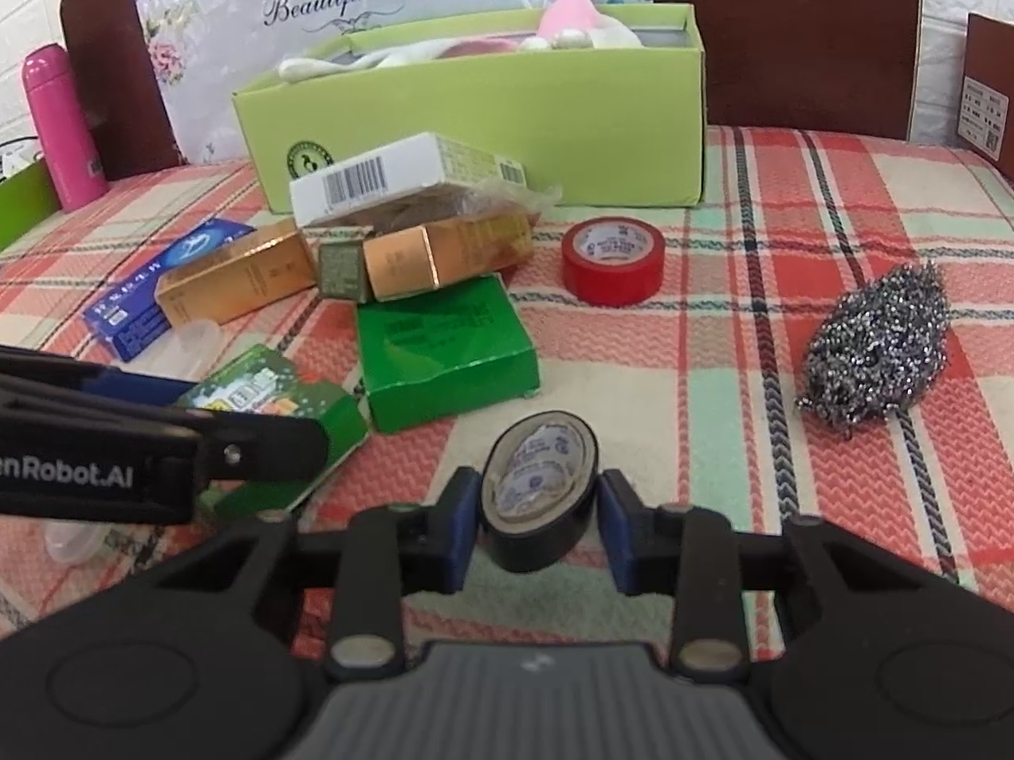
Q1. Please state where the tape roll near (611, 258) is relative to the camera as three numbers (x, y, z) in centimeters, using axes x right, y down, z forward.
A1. (3.3, -3.4, 25.4)

